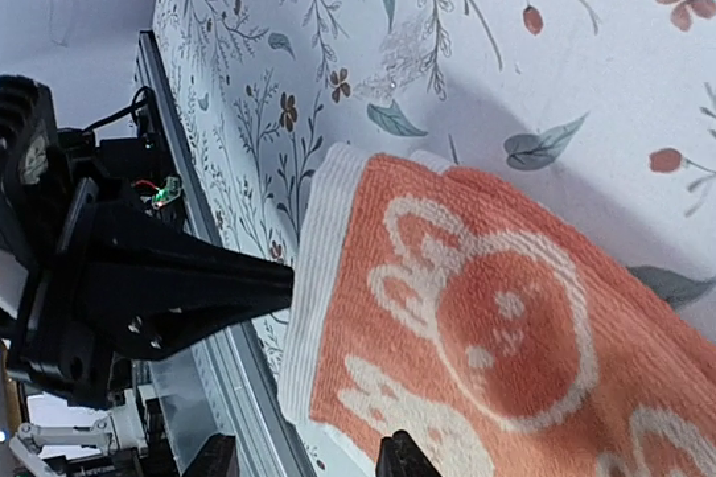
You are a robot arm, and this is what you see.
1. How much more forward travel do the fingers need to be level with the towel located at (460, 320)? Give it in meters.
Around 0.019 meters to go.
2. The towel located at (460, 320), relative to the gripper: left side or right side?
right
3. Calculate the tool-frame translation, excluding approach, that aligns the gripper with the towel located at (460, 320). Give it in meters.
Move 0.036 meters to the right and 0.023 meters up.
